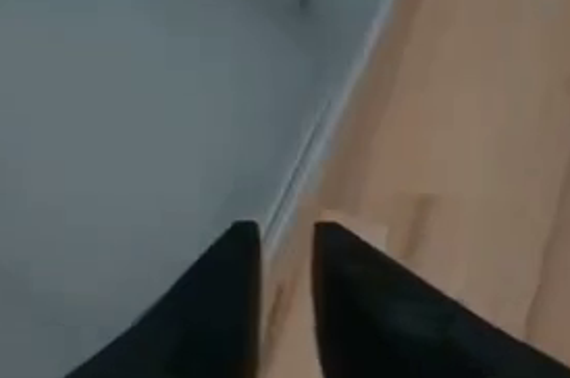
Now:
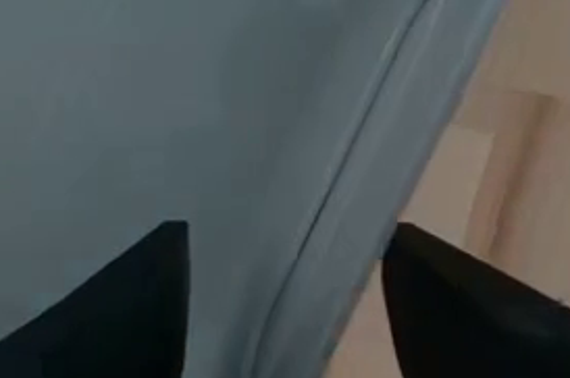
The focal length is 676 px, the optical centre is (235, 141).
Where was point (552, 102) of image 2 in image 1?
[431, 201]
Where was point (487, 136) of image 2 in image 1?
[381, 226]
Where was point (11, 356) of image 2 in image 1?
on the gripper
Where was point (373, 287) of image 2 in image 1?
[289, 355]
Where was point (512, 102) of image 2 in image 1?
[400, 200]
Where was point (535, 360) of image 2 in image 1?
on the gripper
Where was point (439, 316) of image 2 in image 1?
on the gripper
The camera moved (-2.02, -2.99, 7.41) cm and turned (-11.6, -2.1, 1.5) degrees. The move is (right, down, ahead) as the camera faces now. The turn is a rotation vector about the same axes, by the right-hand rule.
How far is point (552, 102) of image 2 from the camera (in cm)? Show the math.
In image 1: (431, 201)
Lens distortion: small
Without the rotation = (431, 201) rotated by (11.6, 2.1, -1.5) degrees = (459, 58)
Shift in x = 459 - 552 = -93 px
Pixels from centre = 459 - 235 = 224 px
Depth = (focal length × move right - pixels from centre × move ahead) / shift = (676 × (-2.02) - 224 × 7.41) / (-93) = (-1365.52 - 1659.84) / (-93) = -3025.36 / (-93) = 32.5 cm
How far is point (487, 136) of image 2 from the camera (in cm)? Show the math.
In image 1: (381, 226)
Lens distortion: small
Without the rotation = (381, 226) rotated by (11.6, 2.1, -1.5) degrees = (407, 85)
Shift in x = 407 - 487 = -80 px
Pixels from centre = 407 - 235 = 172 px
Depth = (focal length × move right - pixels from centre × move ahead) / shift = (676 × (-2.02) - 172 × 7.41) / (-80) = (-1365.52 - 1274.52) / (-80) = -2640.04 / (-80) = 33.0 cm
